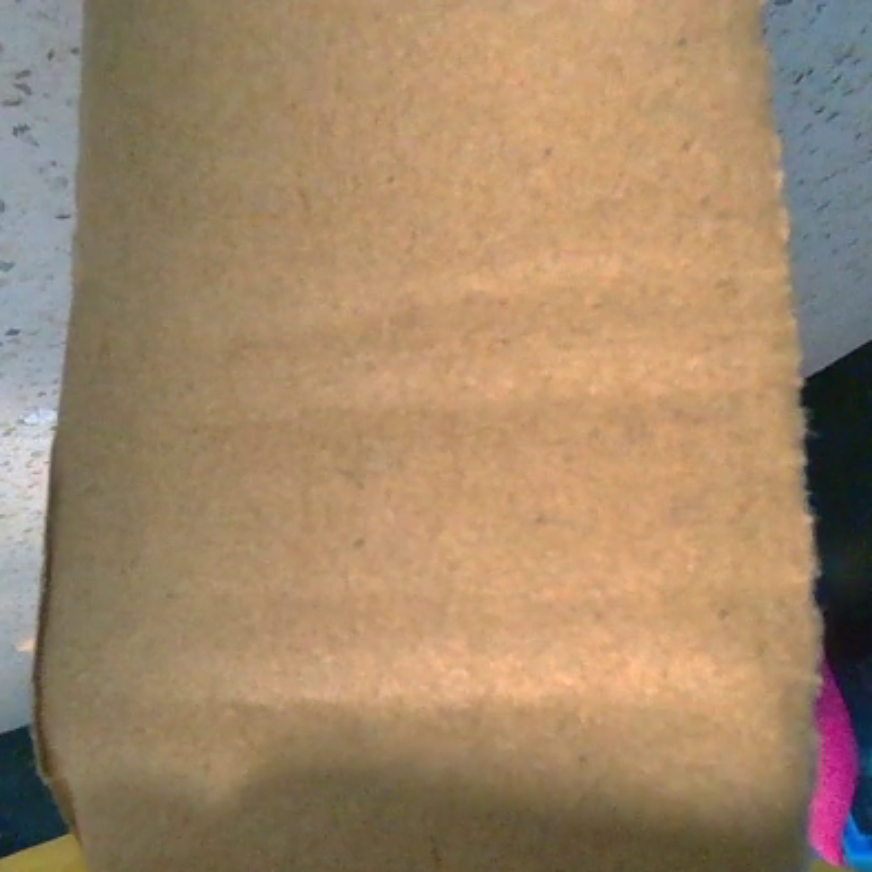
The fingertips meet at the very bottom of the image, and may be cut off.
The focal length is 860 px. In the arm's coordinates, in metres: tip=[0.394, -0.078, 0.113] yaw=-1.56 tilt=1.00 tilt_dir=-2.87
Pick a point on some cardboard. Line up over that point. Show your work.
Cardboard: at (427, 663)
Going straight down, the gripper lands at: (133, 57)
Error right in the image ≈ 0.007 m
Error up in the image ≈ 0.038 m (measured in the arm's xy plane; from this camera angle, the point appears below the landing spot)
Image right, in the arm's axes = (cos(yaw), sin(yaw)) = (cos(-1.56), sin(-1.56)) = (0.011, -1.000)
Image up, in the arm's axes = (-sin(yaw), cos(yaw)) = (1.000, 0.011)
Move = error right × image right + error up × image up = 0.007 × (0.011, -1.000) + 0.038 × (1.000, 0.011) = (0.038, -0.007) m
Target = tip + move = (0.394, -0.078) + (0.038, -0.007) = (0.432, -0.085) m
Length of the move = √(0.038² + (-0.007)²) = 0.039 m
Lined up before moving (within 0.02 m)? 0.039 ≥ 0.02, so no
